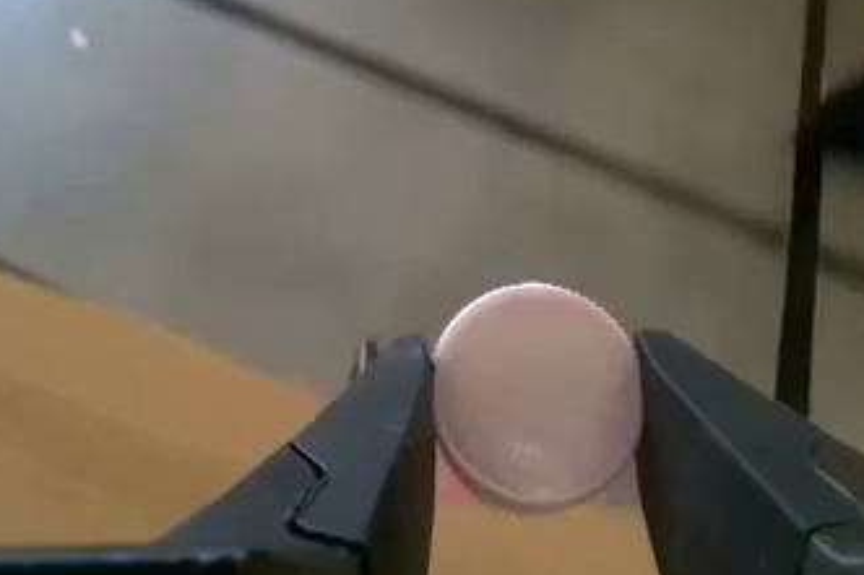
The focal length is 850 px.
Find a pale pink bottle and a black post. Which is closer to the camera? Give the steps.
Pale pink bottle: pixel (524, 394), depth ≈ 9.9 cm
Black post: pixel (810, 66), depth ≈ 244.9 cm
Depths: 9.9 < 244.9
Closer to the camera: pale pink bottle
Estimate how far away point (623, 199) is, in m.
1.860
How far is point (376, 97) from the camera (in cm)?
184.2
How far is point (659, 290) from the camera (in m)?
1.719
